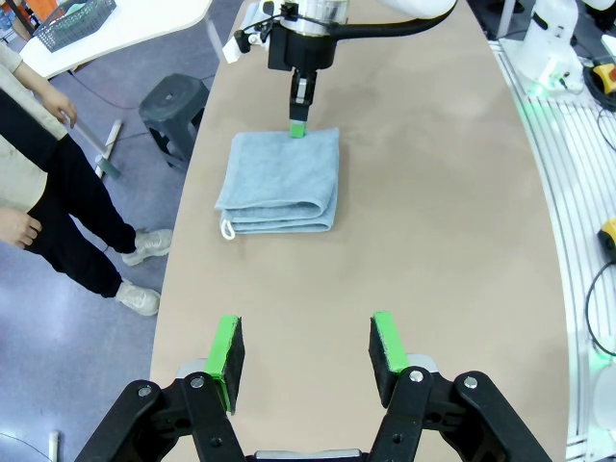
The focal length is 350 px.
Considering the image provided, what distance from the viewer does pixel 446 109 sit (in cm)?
54.9

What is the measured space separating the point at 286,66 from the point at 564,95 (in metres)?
0.74

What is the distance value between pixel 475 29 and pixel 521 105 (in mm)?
213

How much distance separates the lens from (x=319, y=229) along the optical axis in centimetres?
49.3

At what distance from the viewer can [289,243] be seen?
19.56 inches

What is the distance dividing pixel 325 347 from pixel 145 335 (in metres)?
1.26

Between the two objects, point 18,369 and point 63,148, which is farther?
point 18,369

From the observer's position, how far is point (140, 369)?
1.36 metres

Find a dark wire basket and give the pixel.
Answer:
(71, 21)

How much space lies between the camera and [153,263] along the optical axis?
1540 millimetres

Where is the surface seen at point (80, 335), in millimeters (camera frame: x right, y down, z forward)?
(-1142, 488, 1463)

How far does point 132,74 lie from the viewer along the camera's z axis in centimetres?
217.5

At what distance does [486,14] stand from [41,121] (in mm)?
2642

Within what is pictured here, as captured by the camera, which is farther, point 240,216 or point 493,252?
point 240,216

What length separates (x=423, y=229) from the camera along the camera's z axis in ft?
1.55

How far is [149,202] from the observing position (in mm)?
1687

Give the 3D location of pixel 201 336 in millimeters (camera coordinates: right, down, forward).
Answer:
(-147, 137, 464)

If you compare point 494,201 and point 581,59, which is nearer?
point 494,201
